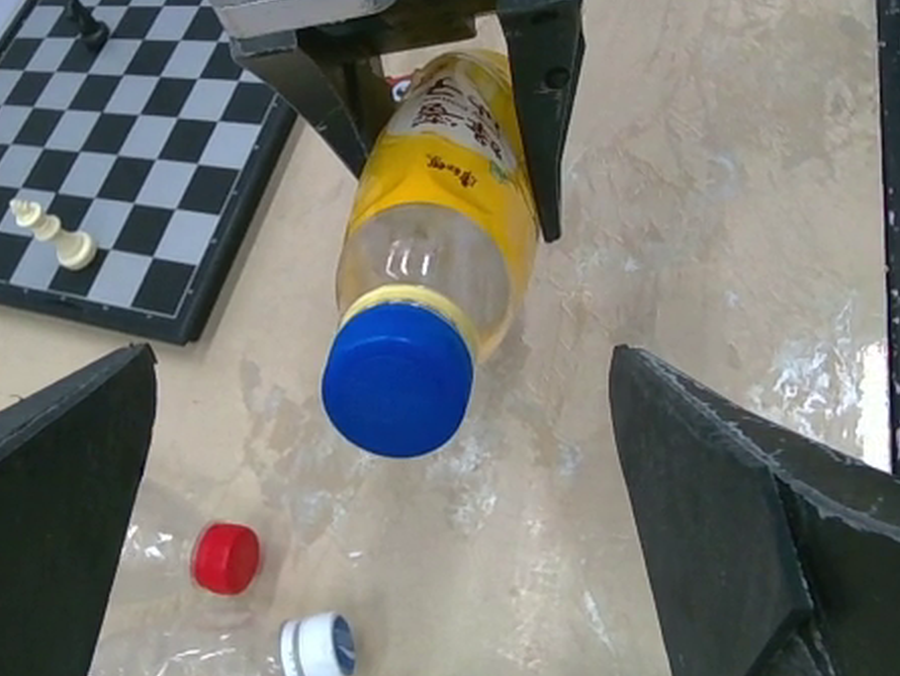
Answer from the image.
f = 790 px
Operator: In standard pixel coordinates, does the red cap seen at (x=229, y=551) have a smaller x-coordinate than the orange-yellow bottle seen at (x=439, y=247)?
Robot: Yes
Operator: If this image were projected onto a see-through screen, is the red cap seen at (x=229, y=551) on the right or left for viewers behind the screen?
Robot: Right
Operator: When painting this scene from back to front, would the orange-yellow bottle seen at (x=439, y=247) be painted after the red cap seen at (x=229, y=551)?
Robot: Yes
